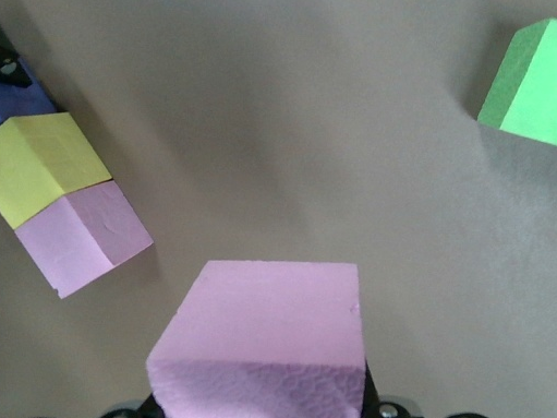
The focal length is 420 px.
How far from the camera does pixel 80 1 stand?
0.33 meters

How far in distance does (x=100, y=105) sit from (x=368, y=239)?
0.24 meters

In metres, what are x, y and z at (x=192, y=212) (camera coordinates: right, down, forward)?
(-0.071, 0.003, 0.356)

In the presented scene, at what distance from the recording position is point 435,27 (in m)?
0.28

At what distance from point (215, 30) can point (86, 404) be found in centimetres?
38.8

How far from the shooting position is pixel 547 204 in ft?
0.95

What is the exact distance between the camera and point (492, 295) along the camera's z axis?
314mm

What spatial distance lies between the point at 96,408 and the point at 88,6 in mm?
381

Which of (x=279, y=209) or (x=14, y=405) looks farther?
(x=14, y=405)

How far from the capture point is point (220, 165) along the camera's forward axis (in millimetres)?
339

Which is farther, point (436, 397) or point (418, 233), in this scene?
point (436, 397)

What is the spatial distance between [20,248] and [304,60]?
31.6 cm

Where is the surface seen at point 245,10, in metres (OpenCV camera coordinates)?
(-0.023, -0.142, 0.305)

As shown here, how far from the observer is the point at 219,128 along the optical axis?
332mm

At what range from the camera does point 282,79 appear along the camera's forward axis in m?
0.31

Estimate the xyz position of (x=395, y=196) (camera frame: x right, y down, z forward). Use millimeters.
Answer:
(88, -9, 313)

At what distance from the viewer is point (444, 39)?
0.28 m

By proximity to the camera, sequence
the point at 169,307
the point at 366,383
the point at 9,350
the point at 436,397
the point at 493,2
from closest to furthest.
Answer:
the point at 366,383 → the point at 493,2 → the point at 436,397 → the point at 169,307 → the point at 9,350

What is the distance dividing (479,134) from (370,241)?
0.362 feet

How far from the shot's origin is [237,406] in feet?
0.39

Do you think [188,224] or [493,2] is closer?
[493,2]

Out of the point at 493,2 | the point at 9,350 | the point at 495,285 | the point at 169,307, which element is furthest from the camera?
the point at 9,350

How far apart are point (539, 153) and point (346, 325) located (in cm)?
23.3
